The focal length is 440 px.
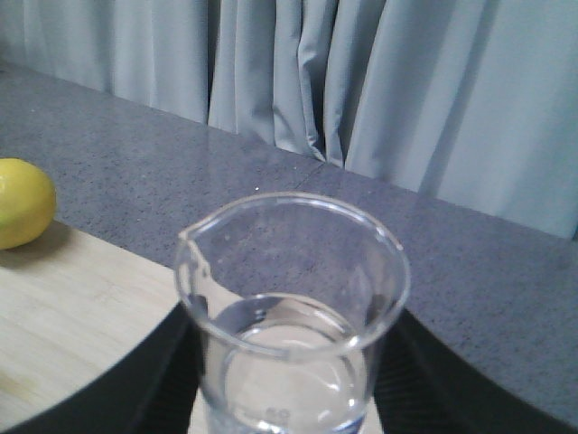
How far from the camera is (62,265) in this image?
0.336 meters

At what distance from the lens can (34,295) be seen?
1.004ft

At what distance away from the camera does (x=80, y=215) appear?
0.427 m

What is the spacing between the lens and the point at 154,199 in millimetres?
474

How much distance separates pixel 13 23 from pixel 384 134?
26.50 inches

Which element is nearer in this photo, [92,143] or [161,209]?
[161,209]

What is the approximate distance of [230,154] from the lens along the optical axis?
60.7 centimetres

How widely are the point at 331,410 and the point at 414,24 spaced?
507 mm

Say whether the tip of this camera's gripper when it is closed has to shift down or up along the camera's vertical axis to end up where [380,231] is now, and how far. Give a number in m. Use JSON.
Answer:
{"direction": "up", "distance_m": 0.025}

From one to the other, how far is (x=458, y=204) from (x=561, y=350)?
10.30 inches

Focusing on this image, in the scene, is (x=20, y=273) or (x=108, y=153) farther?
(x=108, y=153)

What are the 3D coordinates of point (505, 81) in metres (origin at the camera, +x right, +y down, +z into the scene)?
(0.251, -0.148, 0.526)

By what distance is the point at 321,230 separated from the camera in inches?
4.82

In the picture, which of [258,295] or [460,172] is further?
[460,172]

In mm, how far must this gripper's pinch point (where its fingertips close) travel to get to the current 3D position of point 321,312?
34

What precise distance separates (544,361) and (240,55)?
0.493 m

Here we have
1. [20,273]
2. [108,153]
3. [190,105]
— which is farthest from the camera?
[190,105]

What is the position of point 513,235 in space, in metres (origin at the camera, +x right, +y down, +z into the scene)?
(0.258, 0.033, 0.519)

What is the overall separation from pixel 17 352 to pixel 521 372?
13.57 inches

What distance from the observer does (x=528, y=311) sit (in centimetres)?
40.1

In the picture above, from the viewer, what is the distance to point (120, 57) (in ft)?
2.368

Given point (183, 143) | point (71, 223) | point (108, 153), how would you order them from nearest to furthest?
point (71, 223) < point (108, 153) < point (183, 143)

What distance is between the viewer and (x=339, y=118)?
589 millimetres

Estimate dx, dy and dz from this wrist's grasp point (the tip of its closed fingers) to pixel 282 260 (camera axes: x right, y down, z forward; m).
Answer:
(-0.004, -0.016, 0.016)

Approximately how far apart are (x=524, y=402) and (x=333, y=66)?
20.83 inches

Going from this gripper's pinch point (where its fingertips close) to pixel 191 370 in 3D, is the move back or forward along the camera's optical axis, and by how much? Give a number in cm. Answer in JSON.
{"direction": "back", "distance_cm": 1.9}

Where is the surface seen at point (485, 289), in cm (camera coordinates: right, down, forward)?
(18.2, 7.8, 41.9)
